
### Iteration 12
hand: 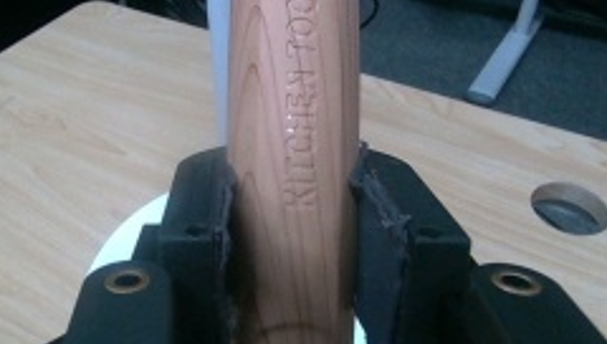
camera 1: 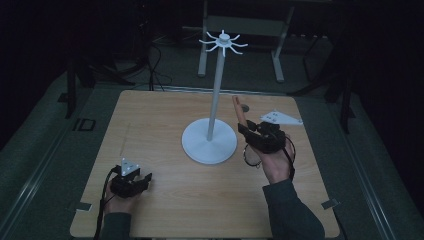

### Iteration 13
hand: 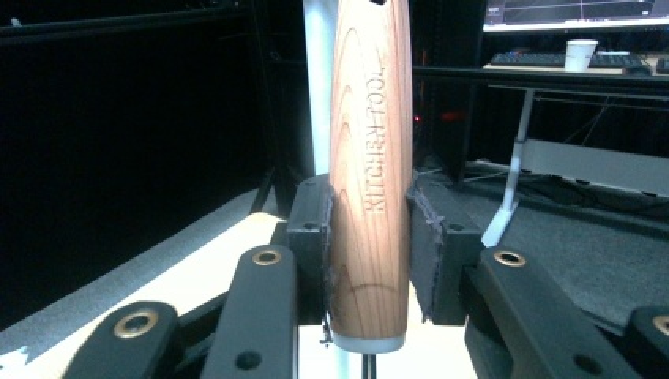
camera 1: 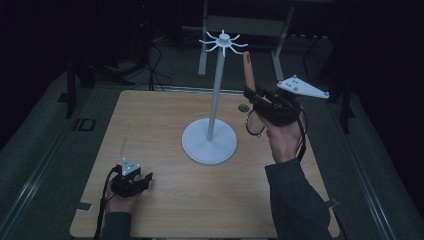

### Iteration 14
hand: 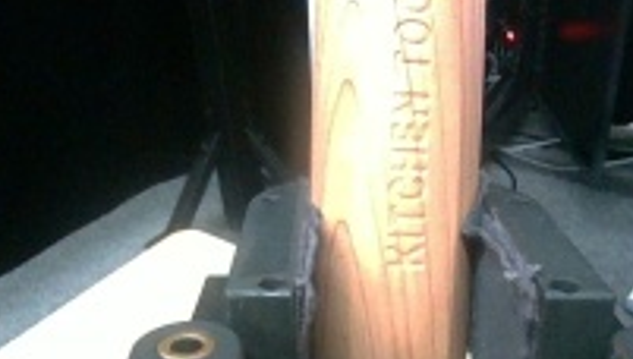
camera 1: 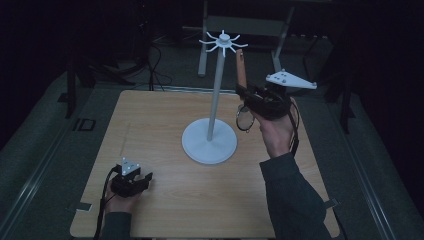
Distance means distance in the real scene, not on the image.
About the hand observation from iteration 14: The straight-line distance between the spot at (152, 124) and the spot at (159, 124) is 0.7 in.
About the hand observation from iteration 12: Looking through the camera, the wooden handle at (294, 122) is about 3.7 in away.
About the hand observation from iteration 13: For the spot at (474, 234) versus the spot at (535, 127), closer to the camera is the spot at (474, 234).
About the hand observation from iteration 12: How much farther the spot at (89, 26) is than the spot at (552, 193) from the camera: 6.6 in.
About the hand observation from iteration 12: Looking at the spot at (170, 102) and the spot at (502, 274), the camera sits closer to the spot at (502, 274).
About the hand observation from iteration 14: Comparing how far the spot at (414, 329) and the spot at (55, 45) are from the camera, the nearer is the spot at (414, 329).
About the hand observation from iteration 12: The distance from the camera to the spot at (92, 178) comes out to 16.6 in.
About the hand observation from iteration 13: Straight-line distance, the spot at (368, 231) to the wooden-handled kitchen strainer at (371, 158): 0.8 in.
